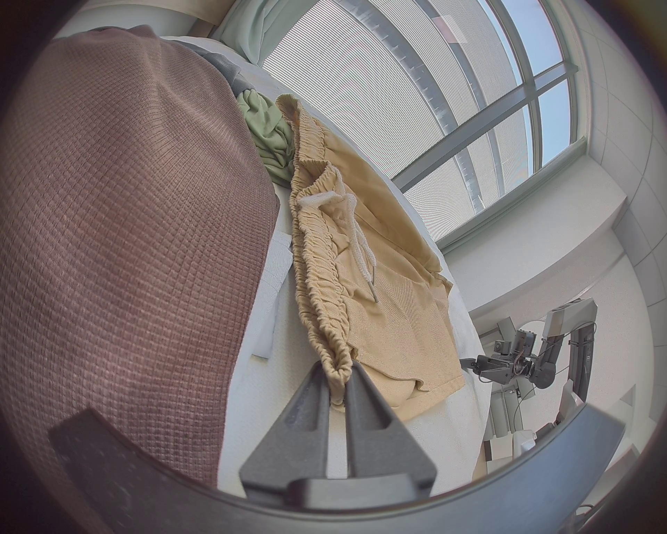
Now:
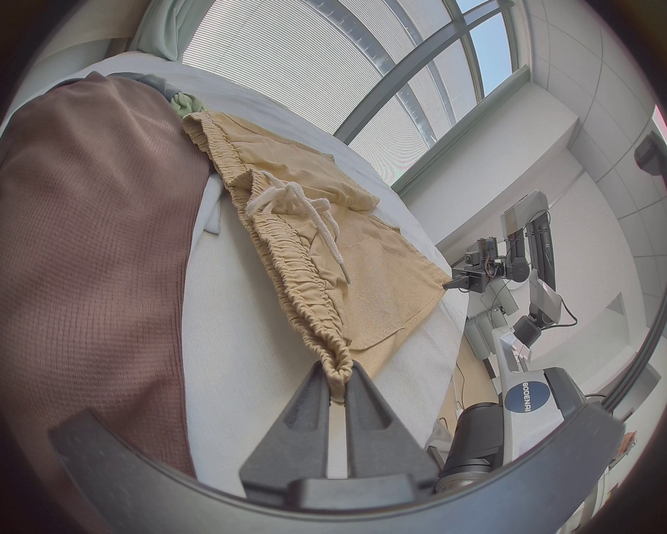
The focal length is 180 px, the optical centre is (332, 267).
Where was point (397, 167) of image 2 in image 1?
[442, 227]
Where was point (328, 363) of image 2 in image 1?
on the gripper
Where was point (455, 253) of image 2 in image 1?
[482, 325]
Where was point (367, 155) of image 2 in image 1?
[416, 210]
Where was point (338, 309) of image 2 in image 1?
moved
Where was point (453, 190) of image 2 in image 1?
[493, 260]
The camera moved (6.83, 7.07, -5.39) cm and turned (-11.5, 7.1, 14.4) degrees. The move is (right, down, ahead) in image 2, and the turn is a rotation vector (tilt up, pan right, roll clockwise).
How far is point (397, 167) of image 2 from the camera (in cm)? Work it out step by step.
Match in image 1: (442, 227)
Lens distortion: too large to triangulate
Depth by eye ≈ 181.8 cm
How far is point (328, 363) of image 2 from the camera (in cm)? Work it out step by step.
Match in image 1: it moves with the camera, so can't triangulate
Depth by eye ≈ 7.5 cm
